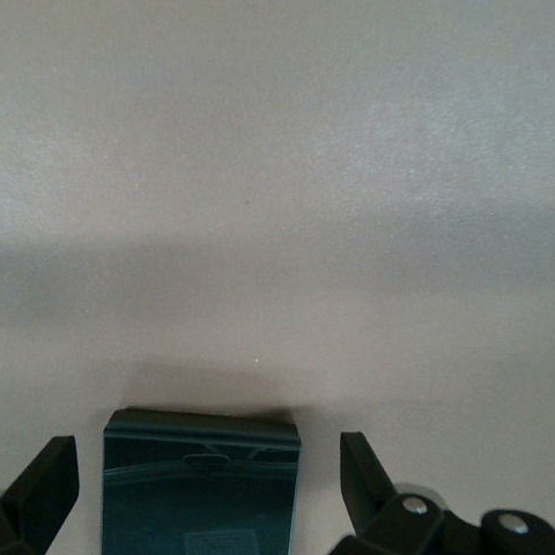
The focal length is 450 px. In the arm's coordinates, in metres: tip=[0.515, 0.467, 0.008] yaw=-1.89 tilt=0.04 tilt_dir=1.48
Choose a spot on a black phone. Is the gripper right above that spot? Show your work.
Black phone: pixel (201, 498)
Spot straight below the gripper: (209, 442)
Offset right in the picture ~ -0.003 m
Offset up in the picture ~ -0.019 m
Picture right, in the arm's axes = (cos(yaw), sin(yaw)) = (cos(-1.89), sin(-1.89)) = (-0.314, -0.949)
Picture up, in the arm's axes = (-sin(yaw), cos(yaw)) = (0.949, -0.314)
Move = offset right * picture right + offset up * picture up = -0.003 * (-0.314, -0.949) + (-0.019) * (0.949, -0.314) = (-0.017, 0.009) m
Goal = tip + move = (0.515, 0.467) + (-0.017, 0.009) = (0.498, 0.476) m
Length of the move = sqrt((-0.017)**2 + 0.009**2) = 0.019 m
Lined up (within 0.02 m)? 0.019 < 0.02, so yes
